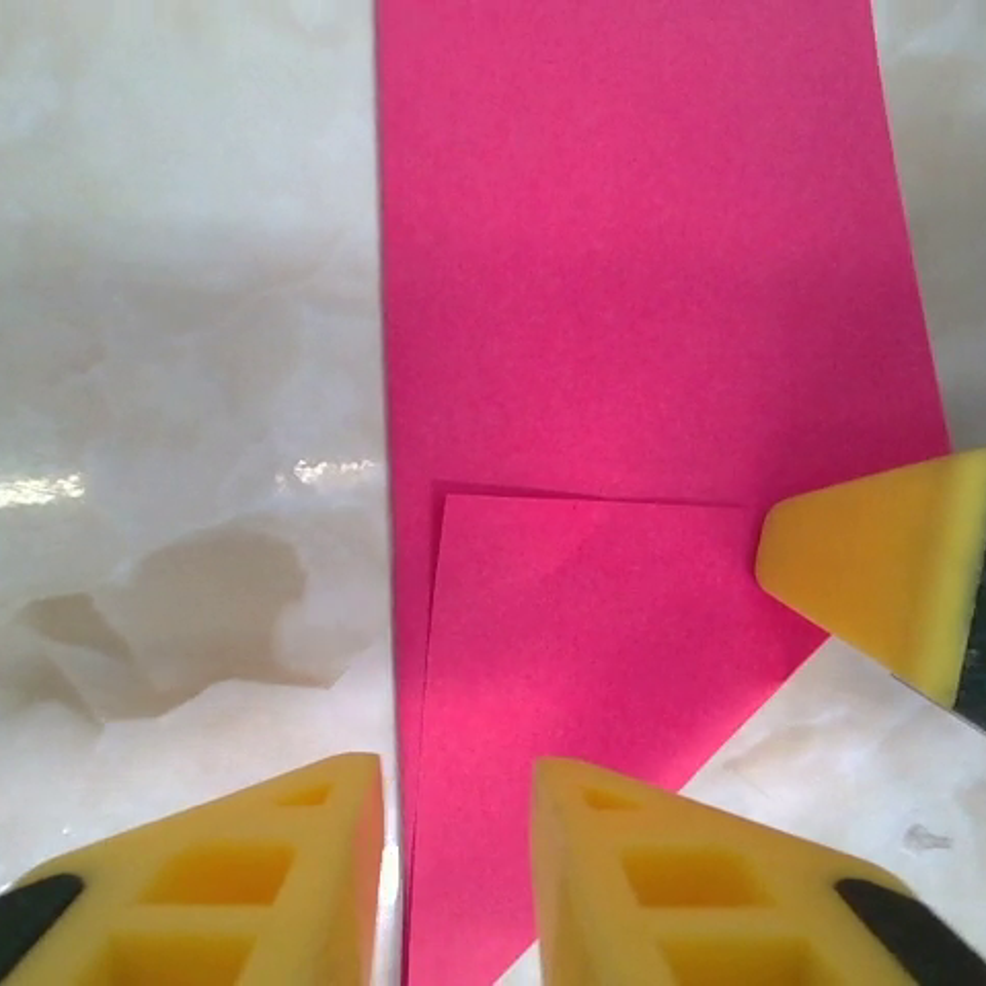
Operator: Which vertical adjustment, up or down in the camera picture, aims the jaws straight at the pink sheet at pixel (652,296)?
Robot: up
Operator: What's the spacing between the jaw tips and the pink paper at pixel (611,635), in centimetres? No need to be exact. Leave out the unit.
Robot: 6
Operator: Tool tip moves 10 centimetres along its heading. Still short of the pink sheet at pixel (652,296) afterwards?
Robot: no
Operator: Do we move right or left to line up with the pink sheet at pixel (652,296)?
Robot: right
